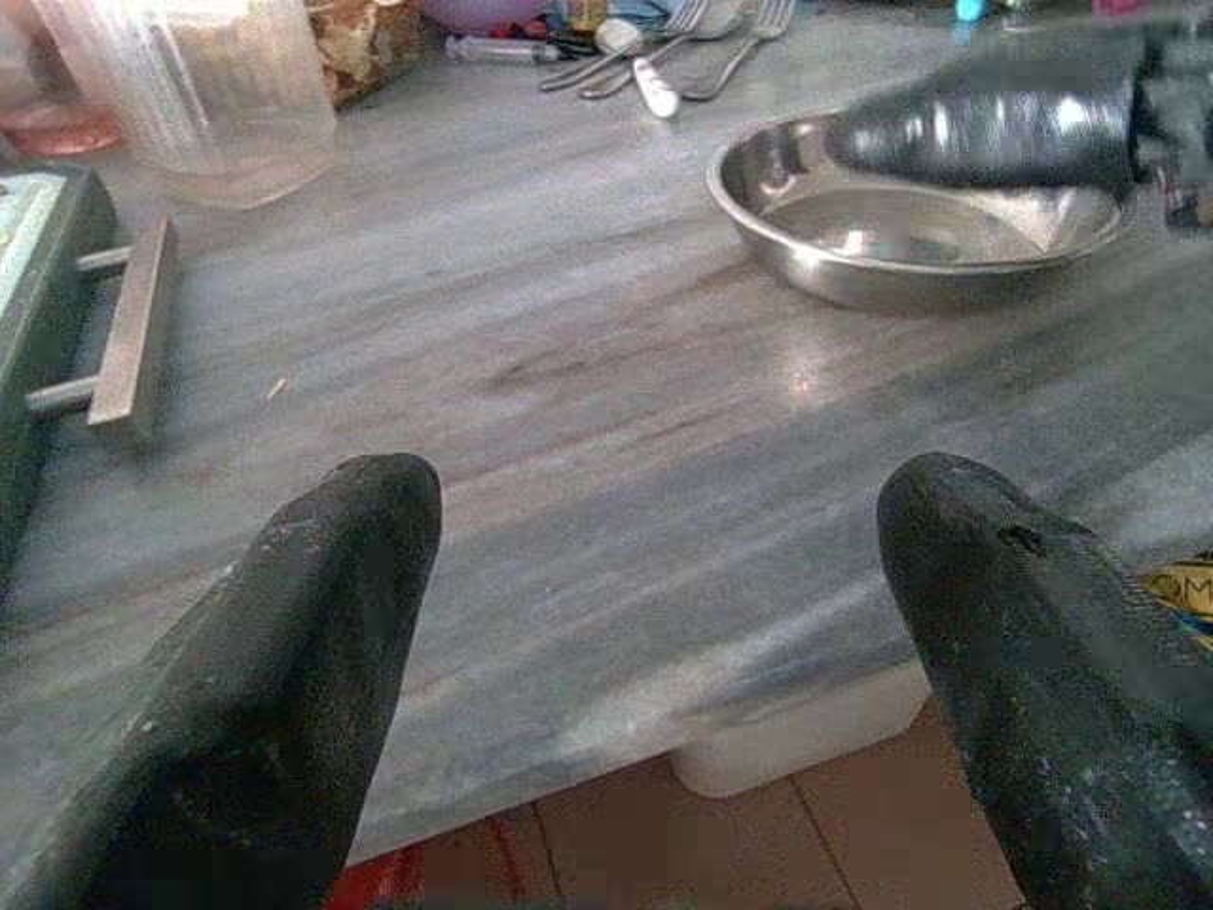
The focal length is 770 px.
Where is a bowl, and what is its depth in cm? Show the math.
Location: (944, 241)
Endpoints: (710, 172), (1058, 272)
Apparent span = sqrt((1058 - 710)**2 + (272 - 172)**2) = 362 px
Real span ~ 11.7 cm
Depth = focal length * real span / apparent span = 770 * 11.7 / 362 = 24.9 cm
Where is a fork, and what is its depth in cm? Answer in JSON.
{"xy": [713, 86], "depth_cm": 41.2}
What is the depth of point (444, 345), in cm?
24.2
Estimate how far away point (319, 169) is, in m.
0.357
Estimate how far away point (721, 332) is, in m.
0.237
